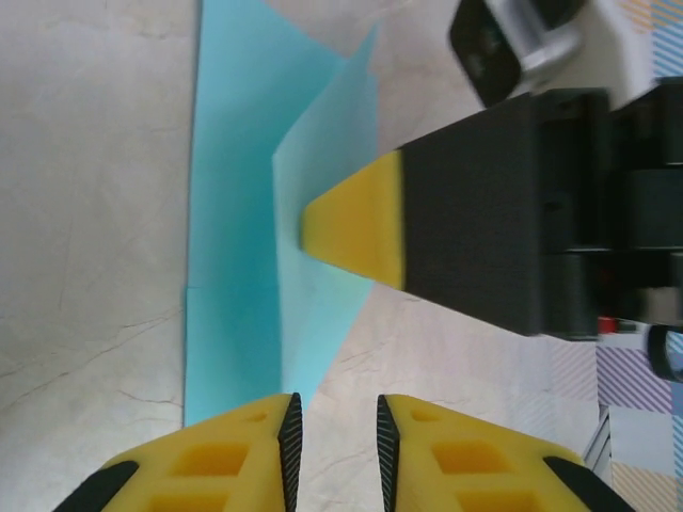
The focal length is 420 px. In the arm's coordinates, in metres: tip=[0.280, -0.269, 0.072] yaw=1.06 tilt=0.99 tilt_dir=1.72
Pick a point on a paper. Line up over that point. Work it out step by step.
Paper: at (264, 72)
Where the gripper would land: (197, 382)
Error right in the picture ≈ 0.023 m
Error up in the picture ≈ 0.108 m
Picture right, in the arm's axes = (cos(yaw), sin(yaw)) = (cos(1.06), sin(1.06)) = (0.489, 0.872)
Picture up, in the arm's axes = (-sin(yaw), cos(yaw)) = (-0.872, 0.489)
Move = error right × picture right + error up × picture up = 0.023 × (0.489, 0.872) + 0.108 × (-0.872, 0.489) = (-0.083, 0.073) m
New position = tip + move = (0.280, -0.269) + (-0.083, 0.073) = (0.197, -0.196) m
Length of the move = √((-0.083)² + 0.073²) = 0.111 m
Lined up to begin with (within 0.02 m)? 0.111 ≥ 0.02, so no
